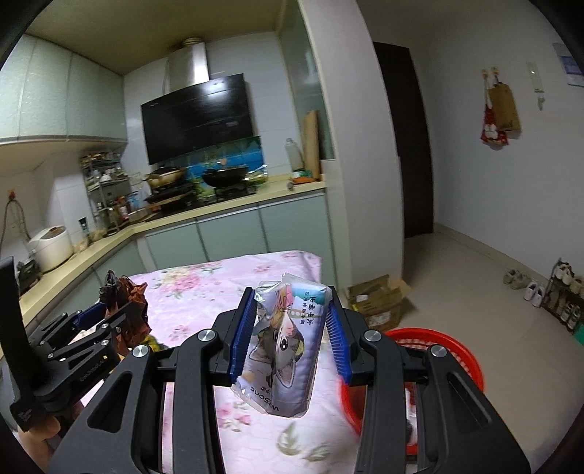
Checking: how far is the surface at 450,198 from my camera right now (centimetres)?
It's about 177.5 centimetres away.
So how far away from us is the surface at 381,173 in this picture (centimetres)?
Roughly 95.3 centimetres.
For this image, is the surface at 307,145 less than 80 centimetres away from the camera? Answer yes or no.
no
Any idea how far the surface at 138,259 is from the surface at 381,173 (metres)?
roughly 1.433 metres
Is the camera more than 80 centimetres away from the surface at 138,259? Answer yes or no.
yes
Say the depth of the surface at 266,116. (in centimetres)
It's about 152.5 centimetres away.
